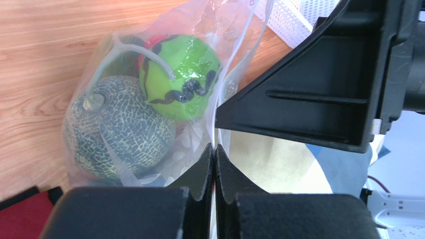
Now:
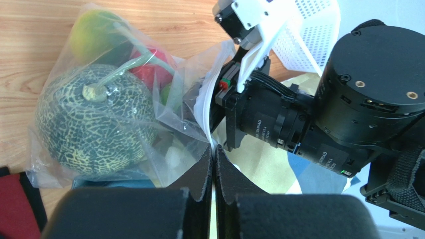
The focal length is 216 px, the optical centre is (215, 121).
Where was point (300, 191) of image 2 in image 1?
[321, 170]
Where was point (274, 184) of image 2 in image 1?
[291, 167]
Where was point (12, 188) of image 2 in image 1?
[43, 205]
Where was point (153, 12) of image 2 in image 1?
[145, 17]
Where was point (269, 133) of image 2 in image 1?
moved
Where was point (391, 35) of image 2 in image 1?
out of view
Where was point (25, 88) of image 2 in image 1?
[38, 112]
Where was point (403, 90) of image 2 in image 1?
moved
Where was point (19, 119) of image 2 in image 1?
[39, 141]
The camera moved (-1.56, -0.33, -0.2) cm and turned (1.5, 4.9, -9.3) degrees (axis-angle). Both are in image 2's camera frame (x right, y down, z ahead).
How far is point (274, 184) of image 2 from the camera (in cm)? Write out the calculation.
Same point in image 1: (291, 167)
Lens distortion: small
Corrected for the turn = (291, 167) rotated by (-1.5, -4.9, 9.3) degrees = (263, 182)
Shift in x = 263 − 274 = -11 px
Pixels from centre = 263 − 215 = 48 px
Depth = (focal length × move right − pixels from centre × move ahead) / shift = (216 × (-1.56) − 48 × (-0.2)) / (-11) = (-336.96 − (-9.6)) / (-11) = -327.36 / (-11) = 29.8 cm
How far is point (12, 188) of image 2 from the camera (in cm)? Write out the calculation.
Same point in image 1: (43, 205)
Lens distortion: small
Corrected for the turn = (43, 205) rotated by (-1.5, -4.9, 9.3) degrees = (-5, 185)
Shift in x = -5 − 12 = -17 px
Pixels from centre = -5 − 215 = -220 px
Depth = (focal length × move right − pixels from centre × move ahead) / shift = (216 × (-1.56) − (-220) × (-0.2)) / (-17) = (-336.96 − 44) / (-17) = -380.96 / (-17) = 22.4 cm
